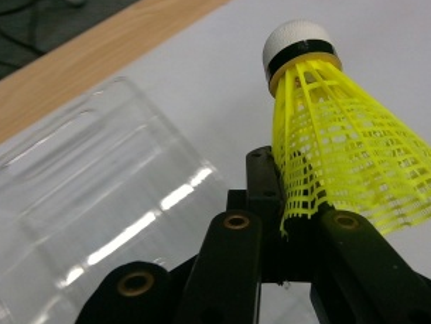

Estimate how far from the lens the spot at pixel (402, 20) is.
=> 34.2 centimeters.
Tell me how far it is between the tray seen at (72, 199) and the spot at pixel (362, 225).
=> 28.7 centimeters.
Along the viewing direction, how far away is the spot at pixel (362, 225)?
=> 7.0 centimeters.
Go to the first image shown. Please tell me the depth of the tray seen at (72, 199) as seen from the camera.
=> 30.1 centimeters.
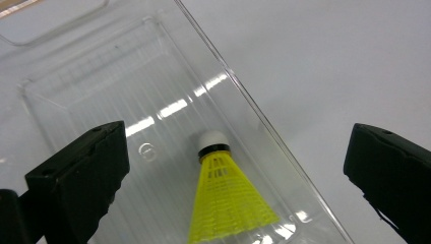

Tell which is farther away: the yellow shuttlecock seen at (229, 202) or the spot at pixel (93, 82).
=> The spot at pixel (93, 82).
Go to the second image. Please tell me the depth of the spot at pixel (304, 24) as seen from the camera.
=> 22.9 centimeters.
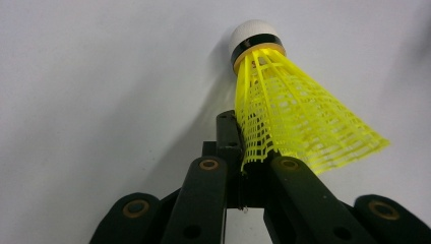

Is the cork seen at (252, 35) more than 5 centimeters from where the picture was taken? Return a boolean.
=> True
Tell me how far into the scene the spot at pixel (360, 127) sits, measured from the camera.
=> 8.3 centimeters.
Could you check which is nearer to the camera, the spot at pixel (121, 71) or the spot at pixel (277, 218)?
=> The spot at pixel (277, 218).
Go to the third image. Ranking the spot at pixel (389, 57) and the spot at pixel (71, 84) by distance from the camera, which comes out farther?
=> The spot at pixel (389, 57).
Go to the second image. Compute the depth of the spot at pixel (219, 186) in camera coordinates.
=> 17.7 centimeters.
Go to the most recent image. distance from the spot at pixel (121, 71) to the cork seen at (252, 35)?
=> 7.1 centimeters.
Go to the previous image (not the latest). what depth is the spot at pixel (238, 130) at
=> 20.2 centimeters.
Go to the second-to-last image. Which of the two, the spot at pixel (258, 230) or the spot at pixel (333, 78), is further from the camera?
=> The spot at pixel (333, 78).
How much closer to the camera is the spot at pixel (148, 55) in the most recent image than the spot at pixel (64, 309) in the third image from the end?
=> 14.9 centimeters.
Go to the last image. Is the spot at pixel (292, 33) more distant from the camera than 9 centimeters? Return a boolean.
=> True
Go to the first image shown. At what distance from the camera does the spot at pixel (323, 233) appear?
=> 7.0 centimeters.
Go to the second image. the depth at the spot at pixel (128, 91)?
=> 20.9 centimeters.
